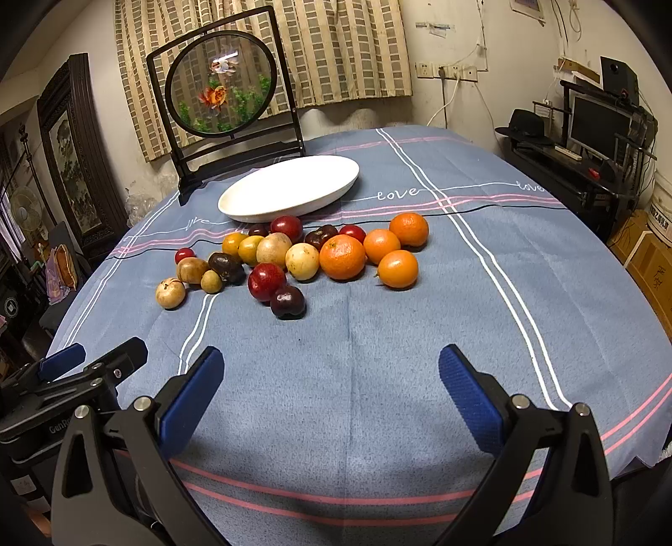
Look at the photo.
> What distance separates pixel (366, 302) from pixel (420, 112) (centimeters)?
The distance from pixel (366, 302) to pixel (420, 112) is 123.6cm.
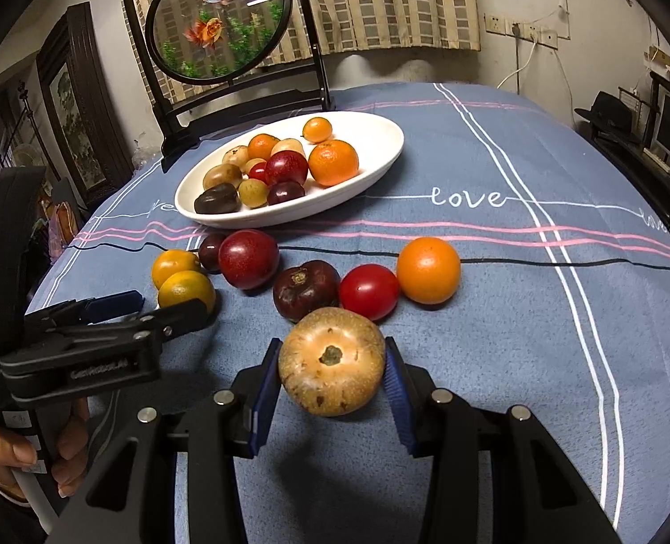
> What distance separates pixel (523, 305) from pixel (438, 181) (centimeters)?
The distance from pixel (523, 305) to pixel (438, 181) is 14.0cm.
